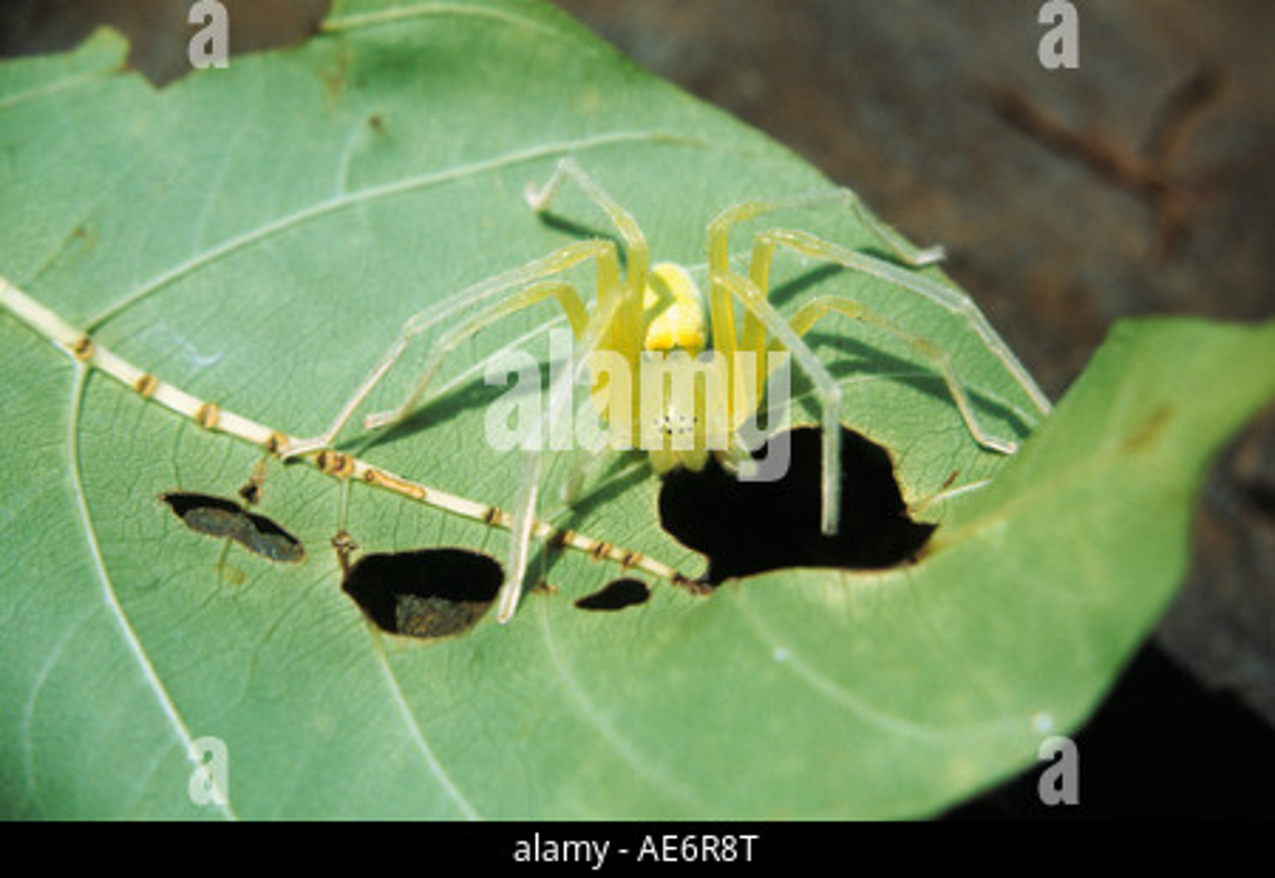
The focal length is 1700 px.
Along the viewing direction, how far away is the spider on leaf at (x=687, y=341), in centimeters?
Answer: About 9.1 centimeters
